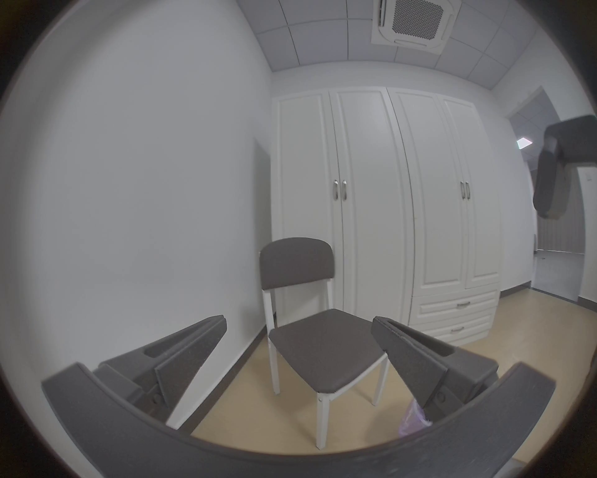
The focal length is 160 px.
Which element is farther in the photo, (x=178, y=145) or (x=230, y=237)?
(x=230, y=237)

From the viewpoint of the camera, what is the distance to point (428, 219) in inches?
28.85

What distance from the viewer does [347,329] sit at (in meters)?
0.569

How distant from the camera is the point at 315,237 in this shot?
86.9 centimetres

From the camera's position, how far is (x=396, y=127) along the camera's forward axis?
2.428ft

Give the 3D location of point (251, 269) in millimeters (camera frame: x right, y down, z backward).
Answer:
(-314, 209, -1091)

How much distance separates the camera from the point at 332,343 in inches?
19.29

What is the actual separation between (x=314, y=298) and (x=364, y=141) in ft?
3.079

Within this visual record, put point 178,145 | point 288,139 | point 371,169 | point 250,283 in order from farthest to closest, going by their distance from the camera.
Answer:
point 250,283 → point 288,139 → point 371,169 → point 178,145

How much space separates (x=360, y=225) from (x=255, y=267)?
0.761 meters

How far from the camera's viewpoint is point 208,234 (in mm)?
700

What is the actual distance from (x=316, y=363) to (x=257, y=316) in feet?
2.717

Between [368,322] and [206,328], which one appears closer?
[206,328]

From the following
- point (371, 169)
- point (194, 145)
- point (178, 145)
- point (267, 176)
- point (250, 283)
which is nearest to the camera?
point (178, 145)

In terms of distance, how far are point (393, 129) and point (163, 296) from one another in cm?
136.9

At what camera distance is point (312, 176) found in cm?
86.0

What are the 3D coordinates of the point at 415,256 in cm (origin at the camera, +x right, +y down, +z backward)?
(64.6, 9.1, -75.6)

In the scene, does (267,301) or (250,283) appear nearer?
(267,301)

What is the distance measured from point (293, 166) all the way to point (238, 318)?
956mm

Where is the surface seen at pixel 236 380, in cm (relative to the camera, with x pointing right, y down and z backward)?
(-34.7, 81.1, -71.1)

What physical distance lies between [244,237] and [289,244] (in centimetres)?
45.5

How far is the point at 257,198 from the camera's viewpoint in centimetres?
121.8

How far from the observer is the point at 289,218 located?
0.896 meters
